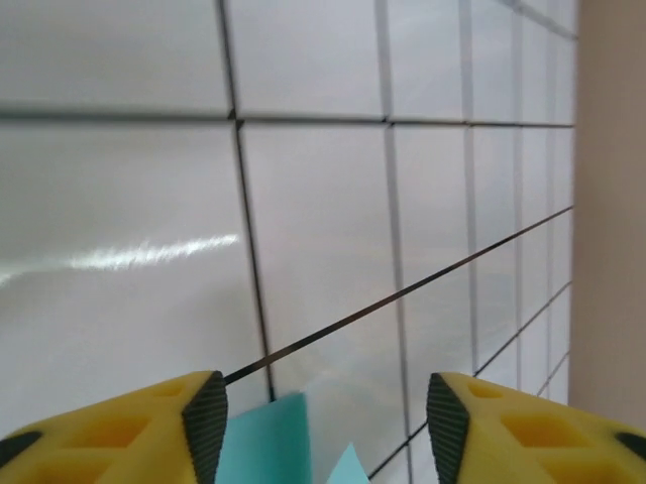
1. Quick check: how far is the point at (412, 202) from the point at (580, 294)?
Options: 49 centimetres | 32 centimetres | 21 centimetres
49 centimetres
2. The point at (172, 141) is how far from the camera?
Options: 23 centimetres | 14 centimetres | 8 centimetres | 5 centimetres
14 centimetres
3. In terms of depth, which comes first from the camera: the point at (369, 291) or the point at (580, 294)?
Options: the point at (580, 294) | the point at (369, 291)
the point at (369, 291)
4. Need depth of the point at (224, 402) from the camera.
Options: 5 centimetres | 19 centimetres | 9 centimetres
9 centimetres
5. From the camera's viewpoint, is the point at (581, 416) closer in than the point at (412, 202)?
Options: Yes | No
Yes
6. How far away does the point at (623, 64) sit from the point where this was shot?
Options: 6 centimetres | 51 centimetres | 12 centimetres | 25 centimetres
51 centimetres
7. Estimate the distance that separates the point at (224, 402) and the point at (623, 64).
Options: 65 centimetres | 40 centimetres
65 centimetres
